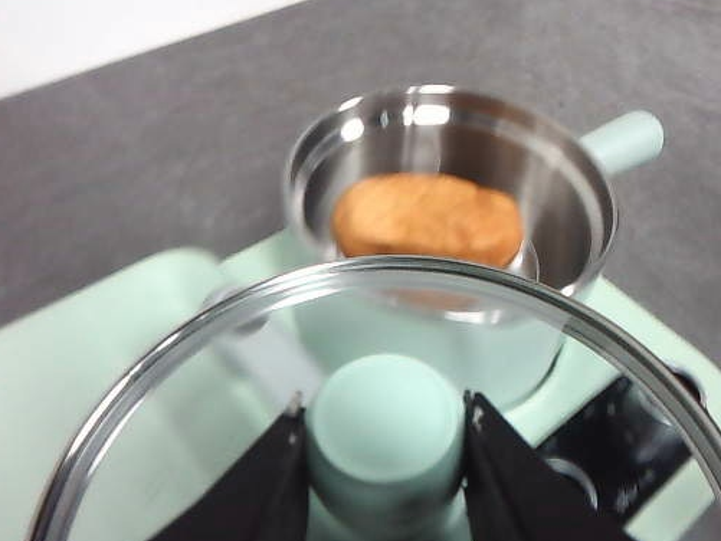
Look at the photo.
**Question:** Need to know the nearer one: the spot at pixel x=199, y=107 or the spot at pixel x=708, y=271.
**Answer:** Should be the spot at pixel x=708, y=271.

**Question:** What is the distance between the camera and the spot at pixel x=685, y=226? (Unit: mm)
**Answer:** I'd estimate 502 mm.

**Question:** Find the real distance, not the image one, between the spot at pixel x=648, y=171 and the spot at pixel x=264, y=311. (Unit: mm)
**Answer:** ~456 mm

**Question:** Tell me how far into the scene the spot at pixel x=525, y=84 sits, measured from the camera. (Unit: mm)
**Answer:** The spot at pixel x=525, y=84 sits about 624 mm away.

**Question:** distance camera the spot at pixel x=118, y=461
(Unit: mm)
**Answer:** Looks like 268 mm.

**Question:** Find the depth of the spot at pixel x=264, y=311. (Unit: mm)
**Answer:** Approximately 189 mm.

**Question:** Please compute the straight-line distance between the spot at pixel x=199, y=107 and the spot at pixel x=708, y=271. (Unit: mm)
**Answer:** It comes to 431 mm.

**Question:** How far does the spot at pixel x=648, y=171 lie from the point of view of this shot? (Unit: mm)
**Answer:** 543 mm.

